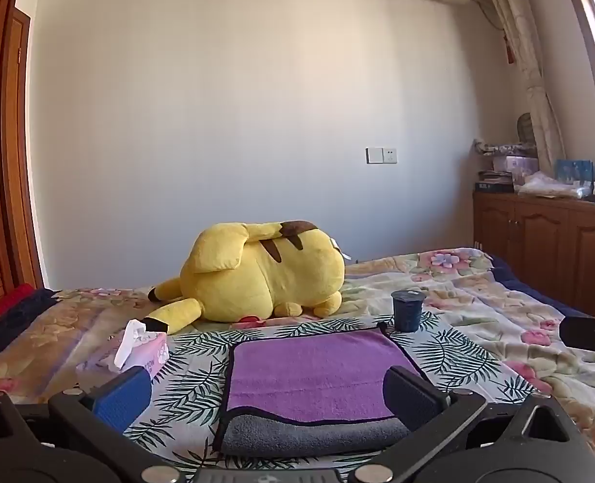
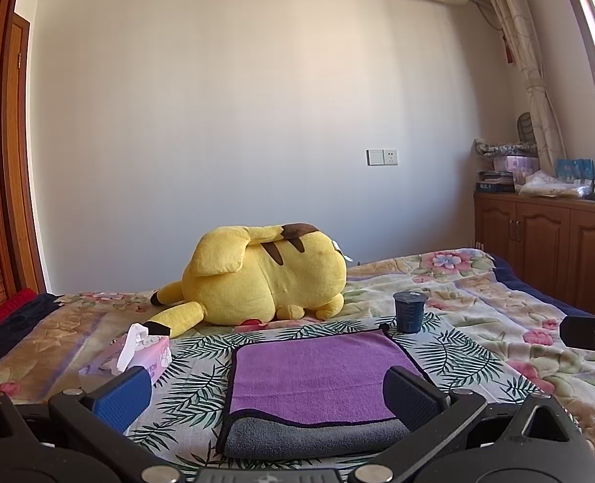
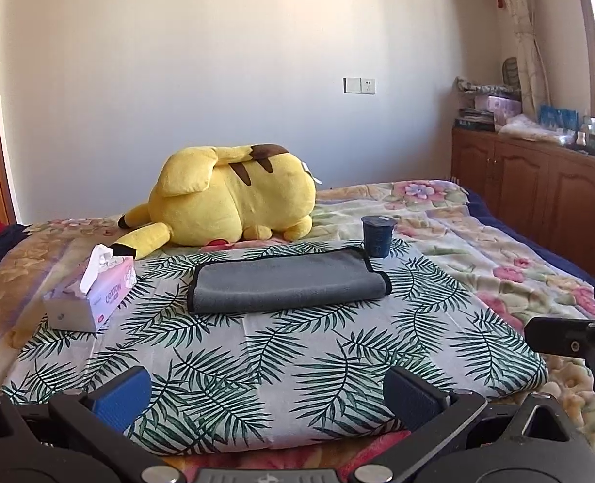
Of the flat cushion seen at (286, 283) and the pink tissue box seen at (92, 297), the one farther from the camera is the flat cushion.
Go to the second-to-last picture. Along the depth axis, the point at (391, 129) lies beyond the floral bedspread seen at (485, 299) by 99 centimeters.
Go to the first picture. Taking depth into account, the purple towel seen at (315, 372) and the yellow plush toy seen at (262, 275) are 32 centimeters apart.
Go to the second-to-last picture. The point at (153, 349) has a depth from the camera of 50 centimeters.
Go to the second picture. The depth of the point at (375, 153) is 181 centimeters.
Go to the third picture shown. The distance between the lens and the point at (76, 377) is 33 centimeters.
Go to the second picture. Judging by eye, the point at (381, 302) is 86 centimeters from the camera.
